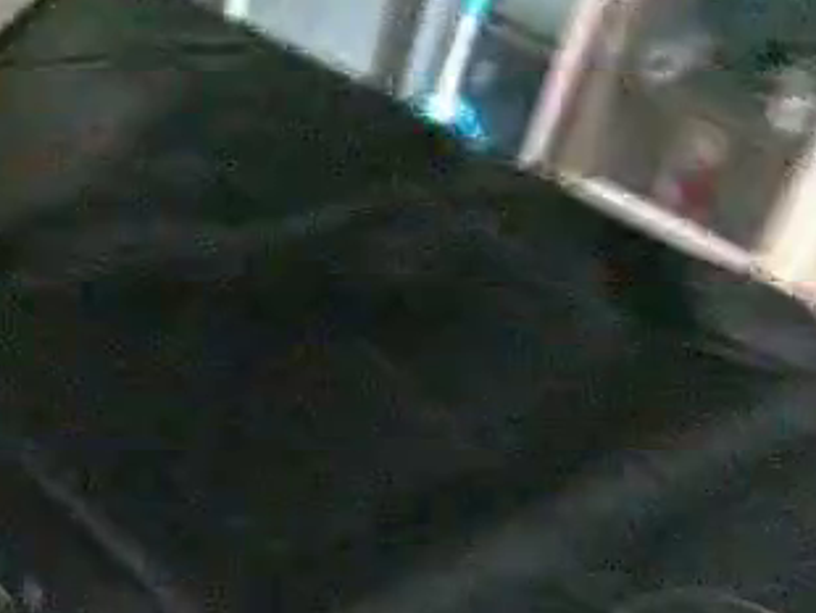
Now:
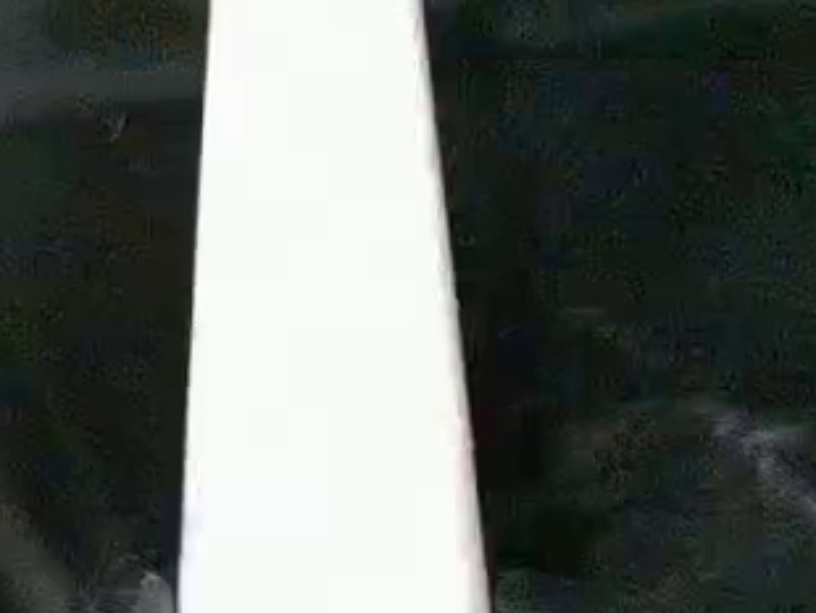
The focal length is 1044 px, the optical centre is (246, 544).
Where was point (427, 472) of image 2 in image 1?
out of view
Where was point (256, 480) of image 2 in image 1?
out of view
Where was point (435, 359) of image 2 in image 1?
out of view
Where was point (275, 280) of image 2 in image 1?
out of view
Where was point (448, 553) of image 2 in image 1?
out of view
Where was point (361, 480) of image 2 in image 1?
out of view
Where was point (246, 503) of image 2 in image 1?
out of view
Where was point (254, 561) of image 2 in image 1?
out of view
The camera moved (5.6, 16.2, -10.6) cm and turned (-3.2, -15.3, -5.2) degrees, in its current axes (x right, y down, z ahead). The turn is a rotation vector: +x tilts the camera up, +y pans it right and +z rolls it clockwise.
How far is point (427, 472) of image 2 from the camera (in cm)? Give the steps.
In image 1: out of view, so can't triangulate
Depth: about 10.8 cm
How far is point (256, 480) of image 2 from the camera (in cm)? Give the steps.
In image 1: out of view, so can't triangulate
Depth: about 11.0 cm
